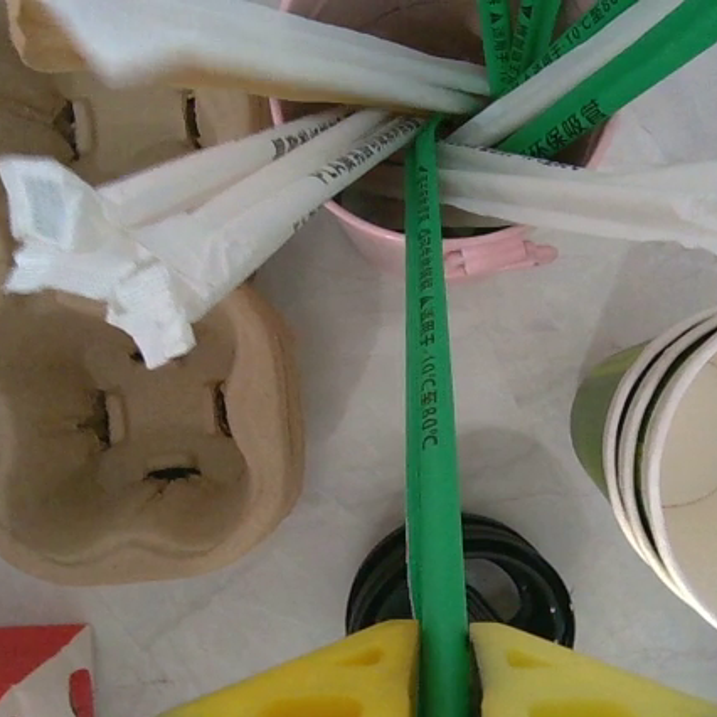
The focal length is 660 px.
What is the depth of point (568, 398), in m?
0.296
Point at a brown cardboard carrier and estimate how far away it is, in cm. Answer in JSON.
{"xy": [111, 470], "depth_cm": 25.1}
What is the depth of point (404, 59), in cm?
19.3
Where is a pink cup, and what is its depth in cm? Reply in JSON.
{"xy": [436, 26], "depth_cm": 22.0}
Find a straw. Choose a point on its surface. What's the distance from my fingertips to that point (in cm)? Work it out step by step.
Where the fingertips would meet: pixel (445, 655), depth: about 9.3 cm
Straw: pixel (638, 58), depth: about 15.7 cm
Ahead = object depth - fingertip depth = 15.7 - 9.3 = 6.4 cm
Right of the fingertips: about 4.7 cm
Down from the fingertips: about -11.8 cm
Distance = sqrt(ahead^2 + right^2 + down^2) = sqrt(6.4^2 + 4.7^2 + (-11.8)^2) = 14.2 cm
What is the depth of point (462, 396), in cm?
29.6
